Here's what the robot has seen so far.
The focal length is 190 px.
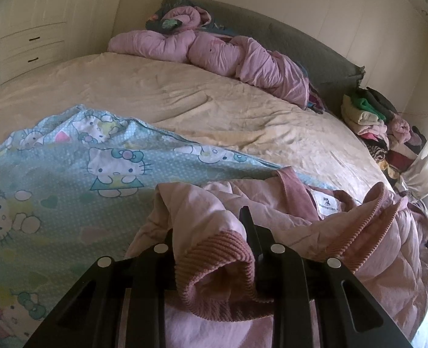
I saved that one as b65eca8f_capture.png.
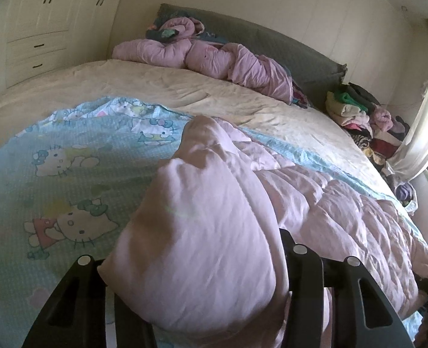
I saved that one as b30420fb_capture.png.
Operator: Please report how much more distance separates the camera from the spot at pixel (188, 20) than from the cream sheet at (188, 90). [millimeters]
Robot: Depth-wise, the spot at pixel (188, 20) exceeds the cream sheet at (188, 90) by 363 mm.
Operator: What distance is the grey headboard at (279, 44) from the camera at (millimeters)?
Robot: The z-distance from the camera to the grey headboard at (279, 44) is 1520 mm.
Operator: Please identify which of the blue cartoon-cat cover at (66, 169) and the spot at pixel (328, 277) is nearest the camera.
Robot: For the blue cartoon-cat cover at (66, 169) versus the spot at pixel (328, 277), closer to the camera is the spot at pixel (328, 277).
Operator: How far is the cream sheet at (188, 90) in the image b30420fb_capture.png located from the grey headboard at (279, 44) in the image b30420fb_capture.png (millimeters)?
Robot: Between the cream sheet at (188, 90) in the image b30420fb_capture.png and the grey headboard at (279, 44) in the image b30420fb_capture.png, the distance is 1469 mm.
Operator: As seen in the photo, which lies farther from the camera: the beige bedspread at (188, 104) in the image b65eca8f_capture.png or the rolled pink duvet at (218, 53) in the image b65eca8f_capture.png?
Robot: Out of the beige bedspread at (188, 104) in the image b65eca8f_capture.png and the rolled pink duvet at (218, 53) in the image b65eca8f_capture.png, the one further from the camera is the rolled pink duvet.
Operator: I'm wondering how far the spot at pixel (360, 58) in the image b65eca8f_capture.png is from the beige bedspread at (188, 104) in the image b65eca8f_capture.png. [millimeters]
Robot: The actual distance between the beige bedspread at (188, 104) in the image b65eca8f_capture.png and the spot at pixel (360, 58) in the image b65eca8f_capture.png is close to 2163 mm.
